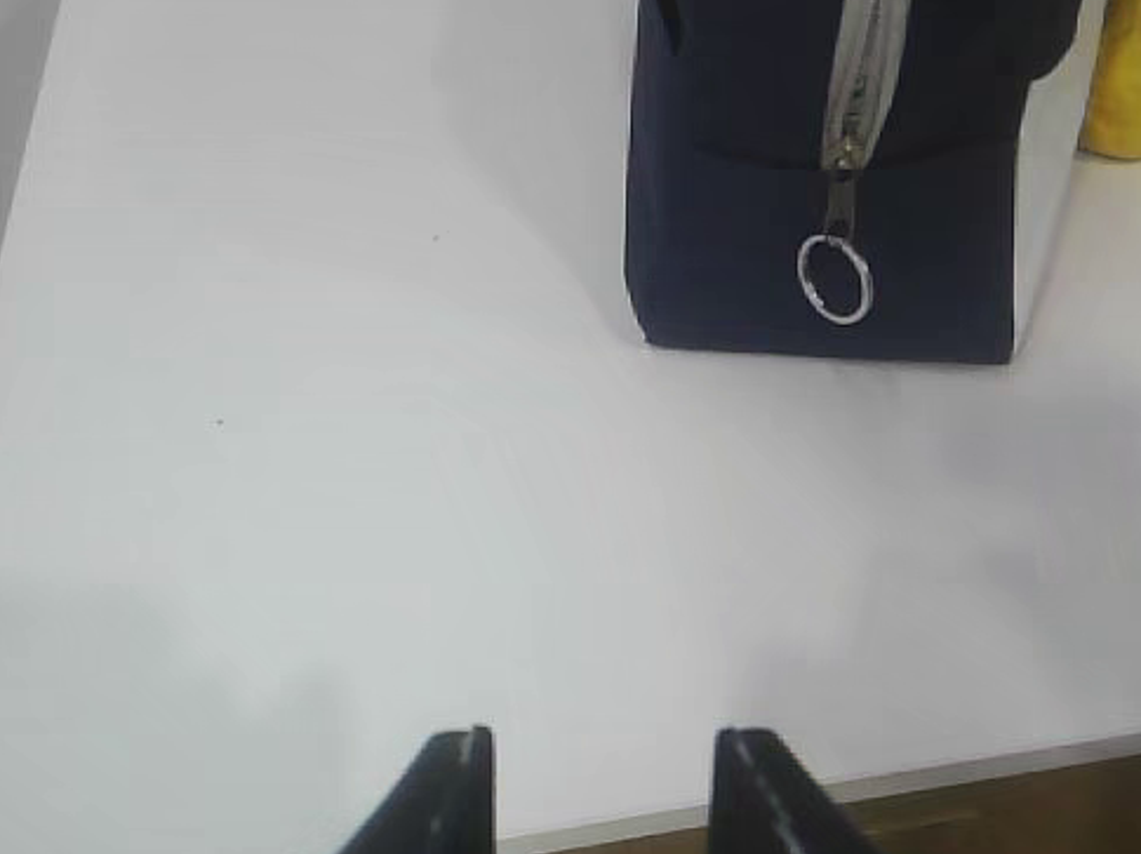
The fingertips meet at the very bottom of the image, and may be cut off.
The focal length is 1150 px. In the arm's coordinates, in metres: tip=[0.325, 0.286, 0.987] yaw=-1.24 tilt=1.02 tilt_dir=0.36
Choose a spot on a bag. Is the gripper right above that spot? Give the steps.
Bag: pixel (850, 151)
Where the gripper would land: below the picture
Error right in the picture ≈ 0.073 m
Error up in the picture ≈ 0.257 m
Picture right, in the arm's axes = (cos(yaw), sin(yaw)) = (cos(-1.24), sin(-1.24)) = (0.325, -0.946)
Picture up, in the arm's axes = (-sin(yaw), cos(yaw)) = (0.946, 0.325)
Move = error right × picture right + error up × picture up = 0.073 × (0.325, -0.946) + 0.257 × (0.946, 0.325) = (0.267, 0.014) m
Goal = tip + move = (0.325, 0.286) + (0.267, 0.014) = (0.592, 0.300) m
Distance to move = √(0.267² + 0.014²) = 0.267 m
Lined up (within 0.02 m)? 0.267 ≥ 0.02, so no
